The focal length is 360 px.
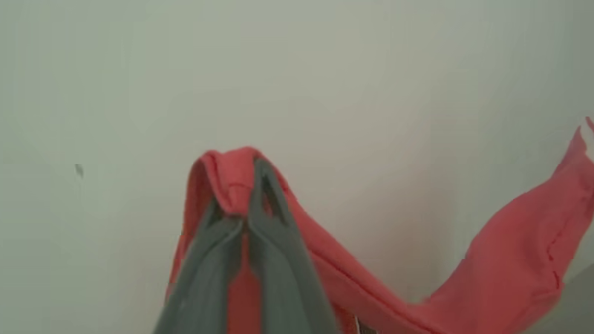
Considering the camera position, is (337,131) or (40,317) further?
(337,131)

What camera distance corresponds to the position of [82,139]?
0.21 m

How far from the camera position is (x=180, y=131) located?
0.803ft

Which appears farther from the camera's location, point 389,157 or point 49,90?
point 389,157

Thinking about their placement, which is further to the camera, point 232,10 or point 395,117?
point 395,117

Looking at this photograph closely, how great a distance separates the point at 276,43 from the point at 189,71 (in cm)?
7.3

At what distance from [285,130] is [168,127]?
98 mm

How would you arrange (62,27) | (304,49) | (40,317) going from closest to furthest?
(62,27)
(40,317)
(304,49)

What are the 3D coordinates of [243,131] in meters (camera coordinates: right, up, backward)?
(-0.041, 0.028, -0.274)

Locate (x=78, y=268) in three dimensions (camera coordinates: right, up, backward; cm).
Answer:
(-14.8, -7.0, -22.4)

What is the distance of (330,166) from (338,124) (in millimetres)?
39

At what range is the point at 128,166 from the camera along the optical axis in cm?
22.9

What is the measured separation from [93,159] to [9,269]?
87 mm

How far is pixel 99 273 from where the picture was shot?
23.3 centimetres

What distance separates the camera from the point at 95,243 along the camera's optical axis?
227 mm

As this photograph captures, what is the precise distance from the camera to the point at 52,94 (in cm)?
19.3

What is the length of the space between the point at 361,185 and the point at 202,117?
0.18m

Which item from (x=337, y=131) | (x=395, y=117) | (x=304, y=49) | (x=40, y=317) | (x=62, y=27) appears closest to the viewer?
(x=62, y=27)

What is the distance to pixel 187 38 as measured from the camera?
233 mm

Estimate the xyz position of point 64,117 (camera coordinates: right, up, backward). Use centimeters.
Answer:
(-14.1, 3.0, -19.9)

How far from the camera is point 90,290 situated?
0.23 meters

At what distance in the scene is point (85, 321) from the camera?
23.5cm

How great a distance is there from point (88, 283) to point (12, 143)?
0.11 metres
